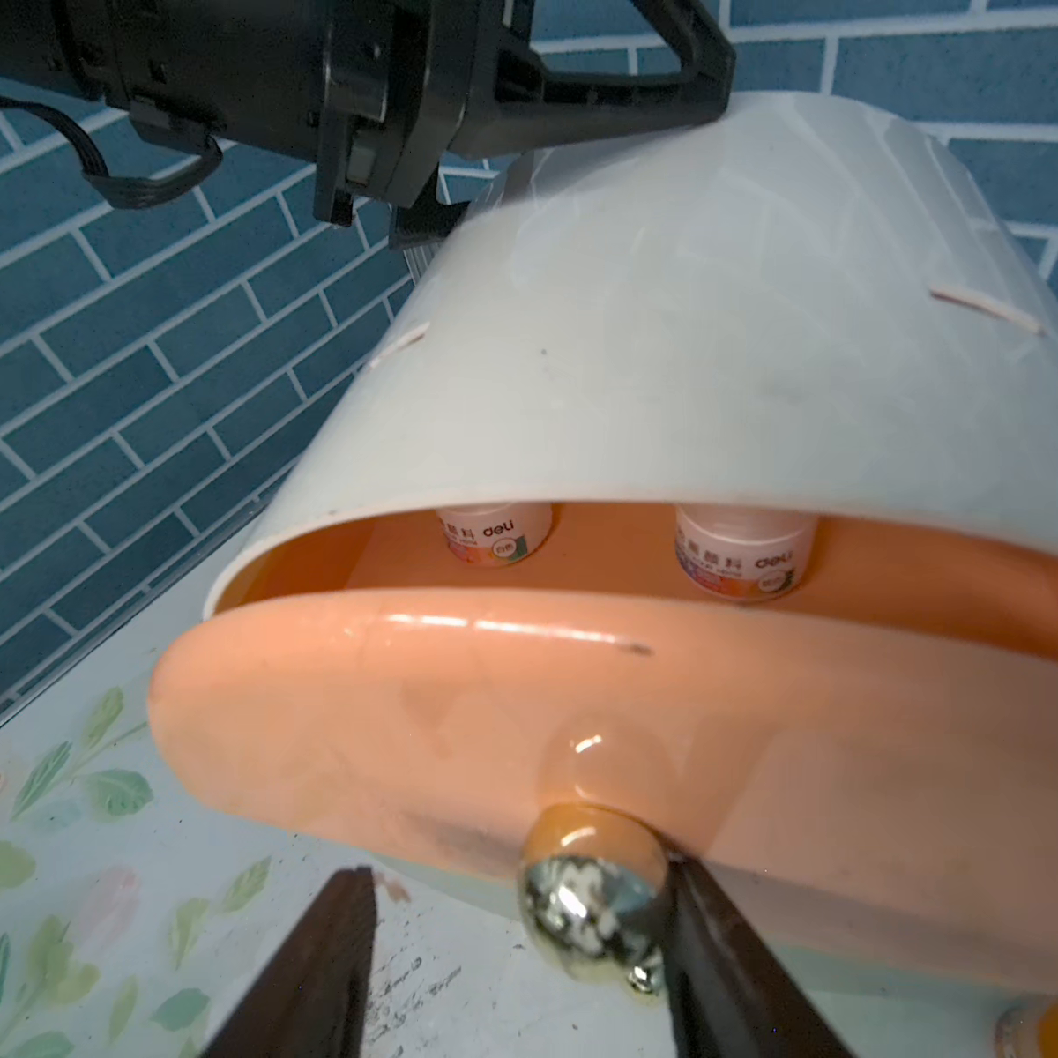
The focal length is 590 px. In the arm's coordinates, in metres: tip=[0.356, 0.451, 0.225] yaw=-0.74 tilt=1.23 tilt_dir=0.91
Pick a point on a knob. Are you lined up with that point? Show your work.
Knob: pixel (595, 901)
Where the gripper would land, going straight down: (610, 1054)
Offset right in the image ≈ 0.016 m (as if seen from straight overhead; perspective puts the point's pixel left of the landing spot)
Offset up in the image ≈ -0.006 m (as if seen from straight overhead; perspective puts the point's pixel above the landing spot)
Image right, in the arm's axes = (cos(yaw), sin(yaw)) = (cos(-0.74), sin(-0.74)) = (0.738, -0.674)
Image up, in the arm's axes = (-sin(yaw), cos(yaw)) = (0.674, 0.738)
Move = offset right × image right + offset up × image up = 0.016 × (0.738, -0.674) + (-0.006) × (0.674, 0.738) = (0.008, -0.015) m
Target = tip + move = (0.356, 0.451) + (0.008, -0.015) = (0.364, 0.436) m
Length of the move = √(0.008² + (-0.015)²) = 0.017 m
Lined up (within 0.02 m)? 0.017 < 0.02, so yes
